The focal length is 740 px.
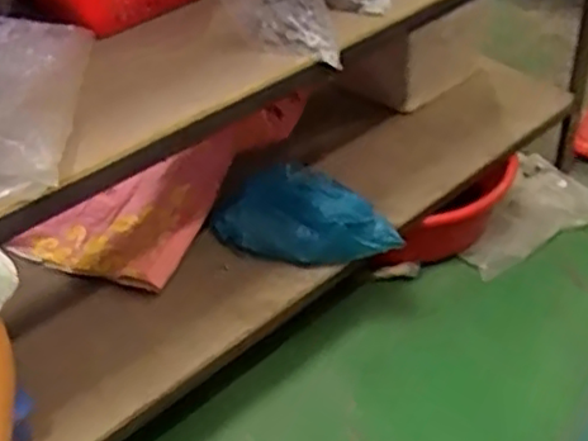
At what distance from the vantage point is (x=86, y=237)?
1262 mm

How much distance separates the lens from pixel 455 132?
1422 mm

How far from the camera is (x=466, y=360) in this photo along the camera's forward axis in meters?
1.273

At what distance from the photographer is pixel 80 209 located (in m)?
1.269

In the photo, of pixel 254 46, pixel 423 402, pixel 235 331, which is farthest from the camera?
pixel 423 402

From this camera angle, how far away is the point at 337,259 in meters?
1.159

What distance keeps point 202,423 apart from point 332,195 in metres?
0.439

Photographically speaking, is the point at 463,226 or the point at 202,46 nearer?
the point at 202,46

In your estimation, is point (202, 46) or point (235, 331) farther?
point (235, 331)

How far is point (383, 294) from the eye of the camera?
1.391 m

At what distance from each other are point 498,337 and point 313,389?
33.5cm

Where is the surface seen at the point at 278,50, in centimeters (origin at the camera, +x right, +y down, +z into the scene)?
(-2.0, -22.1, 96.0)

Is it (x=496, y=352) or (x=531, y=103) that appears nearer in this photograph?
(x=496, y=352)

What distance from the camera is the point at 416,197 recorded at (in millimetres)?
1350

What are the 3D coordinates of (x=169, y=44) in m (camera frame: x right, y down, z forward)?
(-0.169, -0.237, 1.004)

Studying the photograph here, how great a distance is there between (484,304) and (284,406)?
406 mm

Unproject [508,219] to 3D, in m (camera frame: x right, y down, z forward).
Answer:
(0.438, -0.001, 1.507)

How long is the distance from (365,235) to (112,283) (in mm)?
404

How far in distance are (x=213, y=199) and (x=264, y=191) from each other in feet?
0.431

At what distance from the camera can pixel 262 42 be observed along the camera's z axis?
0.968 m

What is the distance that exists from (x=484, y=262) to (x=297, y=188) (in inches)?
17.91

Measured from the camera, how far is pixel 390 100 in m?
1.511

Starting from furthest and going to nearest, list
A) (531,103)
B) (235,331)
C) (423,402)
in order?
(531,103) → (423,402) → (235,331)
